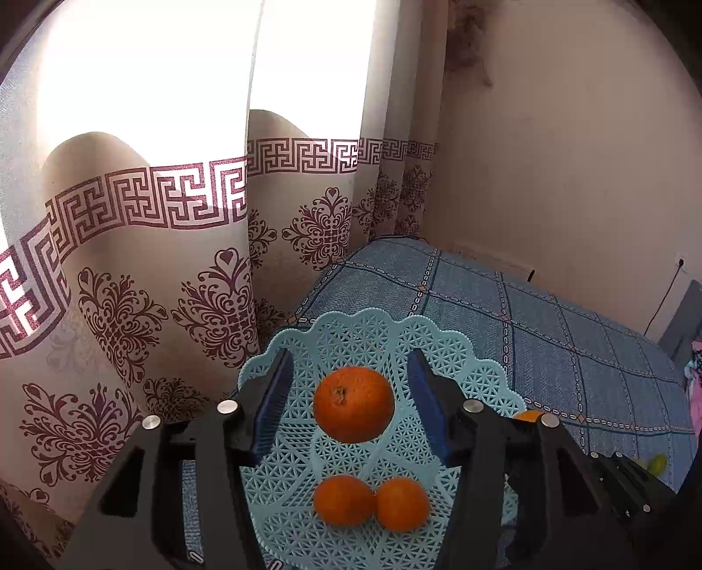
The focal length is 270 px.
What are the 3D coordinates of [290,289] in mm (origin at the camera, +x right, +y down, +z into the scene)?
(-96, 2, 444)

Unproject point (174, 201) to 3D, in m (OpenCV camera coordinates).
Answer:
(-0.125, -0.063, 0.159)

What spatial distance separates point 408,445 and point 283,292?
321 millimetres

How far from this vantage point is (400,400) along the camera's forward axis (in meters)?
0.23

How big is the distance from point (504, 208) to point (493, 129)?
0.35 meters

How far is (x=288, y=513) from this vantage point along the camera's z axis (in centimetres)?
12.1

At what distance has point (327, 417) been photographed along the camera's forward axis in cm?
10.4

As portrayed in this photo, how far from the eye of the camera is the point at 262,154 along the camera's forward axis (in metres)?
0.31

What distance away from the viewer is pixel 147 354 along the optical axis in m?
0.24

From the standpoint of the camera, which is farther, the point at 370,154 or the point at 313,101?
the point at 370,154

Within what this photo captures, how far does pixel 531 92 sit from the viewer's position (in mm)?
683

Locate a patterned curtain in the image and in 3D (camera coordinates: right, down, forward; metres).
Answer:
(131, 263), at (-0.197, -0.023, 0.187)

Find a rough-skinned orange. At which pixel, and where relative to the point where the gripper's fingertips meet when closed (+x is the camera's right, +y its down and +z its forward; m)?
[353,403], offset (0.003, 0.012, -0.028)

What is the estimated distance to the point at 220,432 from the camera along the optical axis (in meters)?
0.06

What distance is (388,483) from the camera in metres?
0.14

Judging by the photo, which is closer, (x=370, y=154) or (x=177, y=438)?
(x=177, y=438)

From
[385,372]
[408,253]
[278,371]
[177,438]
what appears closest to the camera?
[177,438]

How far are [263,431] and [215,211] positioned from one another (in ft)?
0.52

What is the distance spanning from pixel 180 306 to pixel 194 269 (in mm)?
52

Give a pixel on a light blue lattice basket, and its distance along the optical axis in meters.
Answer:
[372,317], 0.237 meters
